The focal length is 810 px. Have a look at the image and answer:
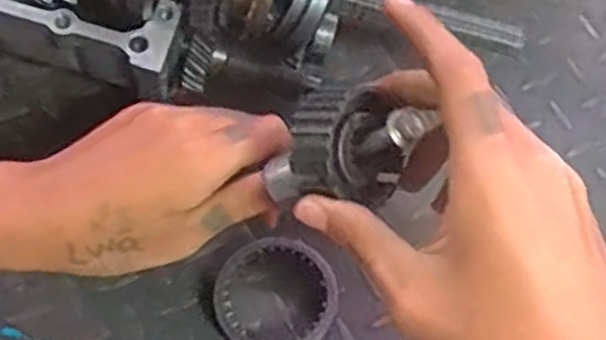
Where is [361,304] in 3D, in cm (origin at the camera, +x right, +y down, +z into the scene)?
(3.5, 8.0, 48.4)

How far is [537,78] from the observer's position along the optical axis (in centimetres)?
56.4

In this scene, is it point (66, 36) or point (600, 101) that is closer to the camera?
point (66, 36)

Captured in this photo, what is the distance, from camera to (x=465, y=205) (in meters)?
0.304

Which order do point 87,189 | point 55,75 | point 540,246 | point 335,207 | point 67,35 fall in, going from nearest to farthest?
point 540,246, point 335,207, point 87,189, point 67,35, point 55,75

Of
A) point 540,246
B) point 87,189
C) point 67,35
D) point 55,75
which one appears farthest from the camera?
point 55,75

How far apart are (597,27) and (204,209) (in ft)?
1.117

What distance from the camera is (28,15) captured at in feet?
1.451

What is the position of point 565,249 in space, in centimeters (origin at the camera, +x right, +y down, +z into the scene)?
(9.8, 3.0, 30.5)

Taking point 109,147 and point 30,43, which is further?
point 30,43

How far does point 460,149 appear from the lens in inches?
12.02

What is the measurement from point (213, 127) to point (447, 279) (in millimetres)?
151

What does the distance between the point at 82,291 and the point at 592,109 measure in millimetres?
356

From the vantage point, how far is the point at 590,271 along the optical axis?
0.307 meters

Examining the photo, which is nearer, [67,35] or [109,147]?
[109,147]

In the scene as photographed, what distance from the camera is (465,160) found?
0.995ft

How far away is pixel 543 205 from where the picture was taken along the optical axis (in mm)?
305

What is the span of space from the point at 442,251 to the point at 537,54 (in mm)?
296

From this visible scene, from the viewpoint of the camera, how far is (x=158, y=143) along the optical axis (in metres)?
0.395

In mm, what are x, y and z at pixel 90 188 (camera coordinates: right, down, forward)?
(-102, 9, 385)

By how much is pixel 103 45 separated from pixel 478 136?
0.242 m

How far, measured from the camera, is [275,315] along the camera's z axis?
48.9 centimetres

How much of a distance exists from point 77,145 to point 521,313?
0.787 ft
